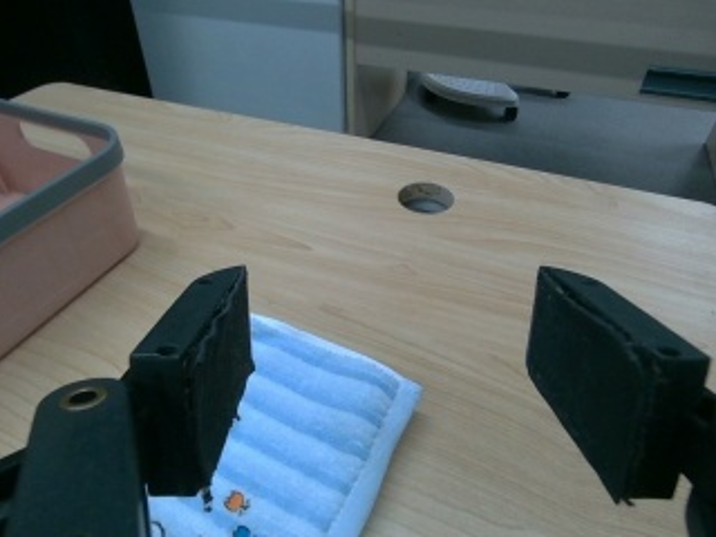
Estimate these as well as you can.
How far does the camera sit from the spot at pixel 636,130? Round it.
approx. 176cm
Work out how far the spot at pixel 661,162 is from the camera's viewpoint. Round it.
approx. 159cm
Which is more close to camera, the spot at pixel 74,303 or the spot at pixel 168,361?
the spot at pixel 168,361
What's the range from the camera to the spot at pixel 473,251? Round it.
approx. 37cm
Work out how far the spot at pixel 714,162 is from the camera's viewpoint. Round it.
approx. 157cm
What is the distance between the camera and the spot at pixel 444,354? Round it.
approx. 30cm
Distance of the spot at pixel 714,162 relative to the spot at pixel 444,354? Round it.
approx. 172cm
